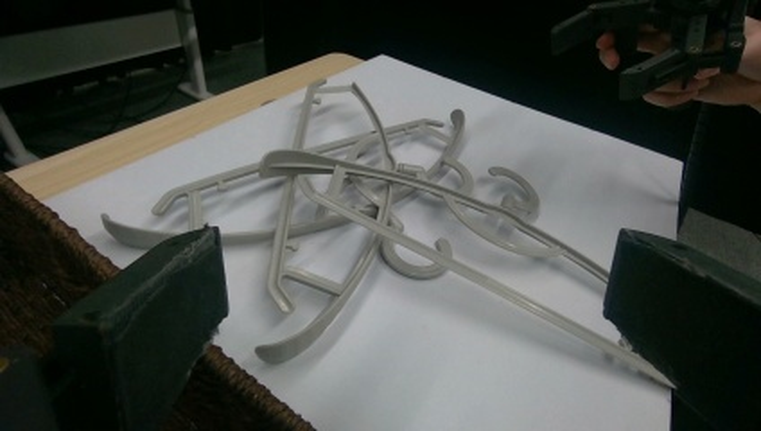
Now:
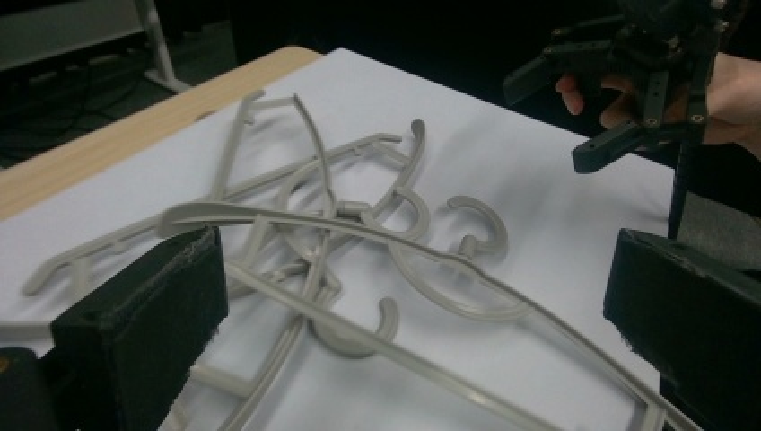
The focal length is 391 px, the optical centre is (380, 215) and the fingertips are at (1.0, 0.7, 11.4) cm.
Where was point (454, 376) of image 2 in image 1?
[508, 289]
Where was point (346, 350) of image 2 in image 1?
[411, 274]
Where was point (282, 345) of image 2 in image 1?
[361, 265]
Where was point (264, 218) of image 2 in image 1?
[342, 169]
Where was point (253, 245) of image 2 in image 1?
[336, 187]
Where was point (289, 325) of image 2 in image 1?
[363, 254]
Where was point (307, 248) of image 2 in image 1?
[376, 196]
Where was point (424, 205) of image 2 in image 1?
[468, 172]
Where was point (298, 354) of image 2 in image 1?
[373, 274]
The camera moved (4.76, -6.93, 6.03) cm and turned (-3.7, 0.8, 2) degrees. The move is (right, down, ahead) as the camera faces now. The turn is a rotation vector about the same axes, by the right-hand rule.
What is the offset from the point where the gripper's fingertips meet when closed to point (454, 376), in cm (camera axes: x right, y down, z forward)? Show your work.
In image 1: (508, 289)
Lens distortion: small
Corrected for the turn = (508, 289) rotated by (3.7, -0.8, -2) degrees = (503, 259)
Disparity in y = 259 - 376 = -117 px
Pixels from centre = 259 - 215 = 44 px
Depth = (focal length · move down - pixels from centre · move ahead) / disparity = (391 · (-6.93) - 44 · 6.03) / (-117) = (-2709.63 - 265.32) / (-117) = -2974.95 / (-117) = 25.4 cm
Right of the camera = (x - centre x) · depth / focal length = (454 - 380) · 25.4 / 391 = 4.8 cm
Down from the camera = (y - centre y) · depth / focal length = (376 - 215) · 25.4 / 391 = 10.5 cm
From the fingertips = (right, down, depth) - fingertips = (4.8, 10.5, 25.4) - (1.0, 0.7, 11.4) = (3.8, 9.8, 14.0) cm
Between the fingers? no
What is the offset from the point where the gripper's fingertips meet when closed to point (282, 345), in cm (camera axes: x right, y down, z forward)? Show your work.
In image 1: (361, 265)
Lens distortion: small
Corrected for the turn = (361, 265) rotated by (3.7, -0.8, -2) degrees = (357, 240)
Disparity in y = 240 - 345 = -105 px
Pixels from centre = 240 - 215 = 25 px
Depth = (focal length · move down - pixels from centre · move ahead) / disparity = (391 · (-6.93) - 25 · 6.03) / (-105) = (-2709.63 - 150.75) / (-105) = -2860.38 / (-105) = 27.2 cm
Right of the camera = (x - centre x) · depth / focal length = (282 - 380) · 27.2 / 391 = -6.8 cm
Down from the camera = (y - centre y) · depth / focal length = (345 - 215) · 27.2 / 391 = 9.0 cm
From the fingertips = (right, down, depth) - fingertips = (-6.8, 9.0, 27.2) - (1.0, 0.7, 11.4) = (-7.8, 8.3, 15.8) cm
Between the fingers? no
